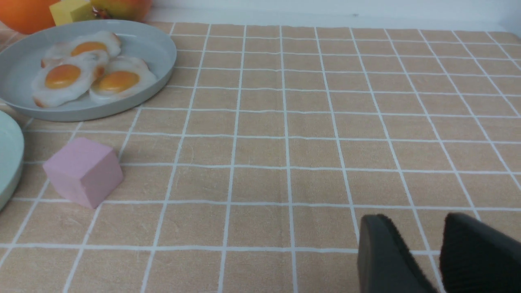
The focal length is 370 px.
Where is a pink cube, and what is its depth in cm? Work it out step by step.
Pixel: (82, 168)
Opposite edges: (60, 194), (112, 148)
Apparent span = sqrt((112 - 60)**2 + (194 - 148)**2) = 69 px
True span ~ 5.3 cm
Depth = focal length * true span / apparent span = 370 * 5.3 / 69 = 28.4 cm
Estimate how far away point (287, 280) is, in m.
0.241
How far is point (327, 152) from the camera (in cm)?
32.9
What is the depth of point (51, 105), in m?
0.361
